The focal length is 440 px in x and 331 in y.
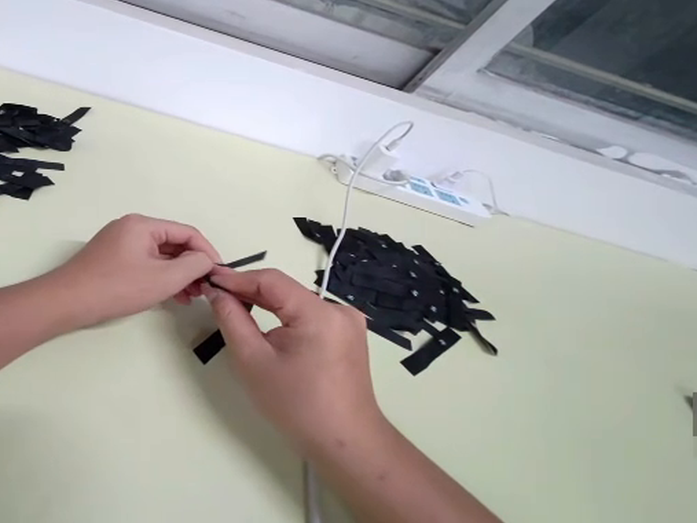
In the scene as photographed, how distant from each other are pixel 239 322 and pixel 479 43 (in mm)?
619

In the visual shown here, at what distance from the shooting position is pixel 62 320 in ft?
0.715

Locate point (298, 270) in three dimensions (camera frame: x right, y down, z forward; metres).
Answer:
(-0.046, 0.013, 0.449)

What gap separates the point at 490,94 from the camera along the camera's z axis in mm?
731

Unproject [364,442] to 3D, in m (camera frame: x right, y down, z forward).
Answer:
(0.002, 0.114, 0.270)

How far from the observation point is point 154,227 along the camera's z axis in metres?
0.272

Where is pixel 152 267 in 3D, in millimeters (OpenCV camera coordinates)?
(-112, 10, 256)

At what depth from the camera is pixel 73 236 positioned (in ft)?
1.059

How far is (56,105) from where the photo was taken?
41.0 cm

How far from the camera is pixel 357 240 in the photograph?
1.676 feet

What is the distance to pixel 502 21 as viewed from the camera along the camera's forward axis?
616mm

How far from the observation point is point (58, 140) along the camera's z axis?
374mm

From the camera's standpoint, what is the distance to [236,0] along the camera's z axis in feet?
1.772
